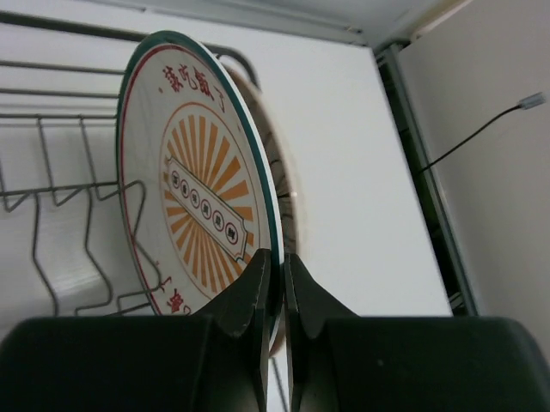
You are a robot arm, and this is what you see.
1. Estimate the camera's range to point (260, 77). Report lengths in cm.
44.9
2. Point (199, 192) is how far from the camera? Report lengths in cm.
20.3
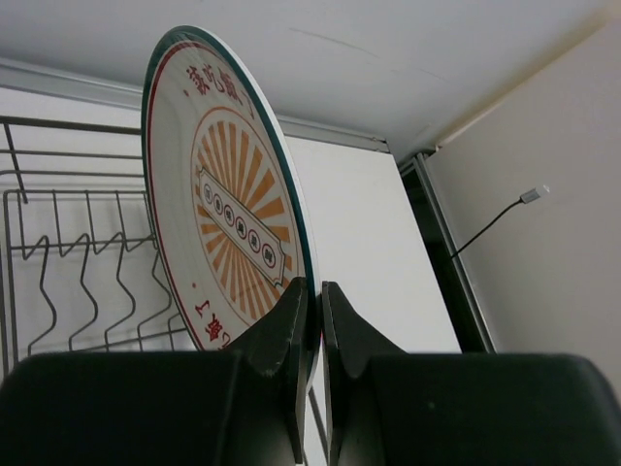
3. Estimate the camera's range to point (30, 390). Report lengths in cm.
3.2
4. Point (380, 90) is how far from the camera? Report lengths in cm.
74.9
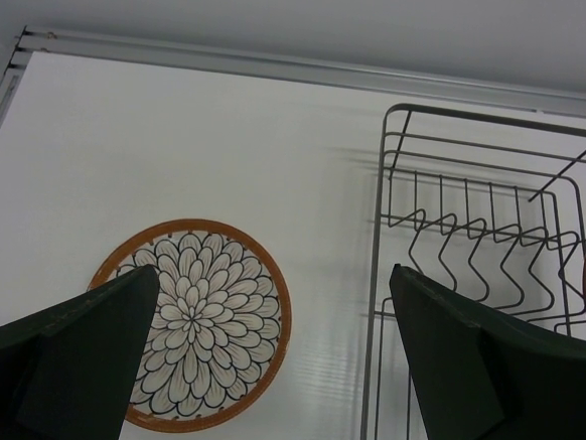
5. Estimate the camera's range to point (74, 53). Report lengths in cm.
54.4
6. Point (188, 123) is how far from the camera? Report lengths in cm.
50.3
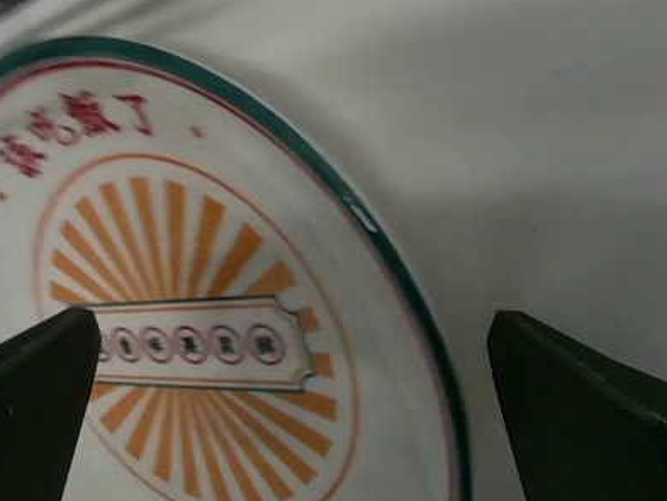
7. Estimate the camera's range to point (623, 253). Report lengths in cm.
13.2
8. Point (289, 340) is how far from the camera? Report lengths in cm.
17.8
